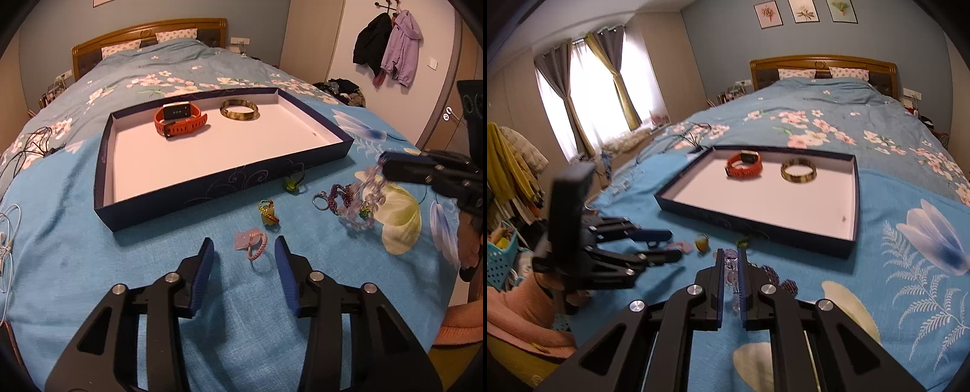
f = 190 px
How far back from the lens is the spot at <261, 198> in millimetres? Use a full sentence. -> The z-distance from the camera to the spot at <261, 198> is 169 millimeters.
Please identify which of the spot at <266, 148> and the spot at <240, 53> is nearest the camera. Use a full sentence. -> When the spot at <266, 148> and the spot at <240, 53> are compared by distance to the camera, the closer is the spot at <266, 148>.
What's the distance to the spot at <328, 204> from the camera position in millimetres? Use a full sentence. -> Relative to the camera, the spot at <328, 204> sits at a depth of 173 millimeters.
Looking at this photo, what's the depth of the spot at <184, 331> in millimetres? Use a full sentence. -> Measured from the camera, the spot at <184, 331> is 88 millimeters away.
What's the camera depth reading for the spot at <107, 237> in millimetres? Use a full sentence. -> From the lens, the spot at <107, 237> is about 122 millimeters away.
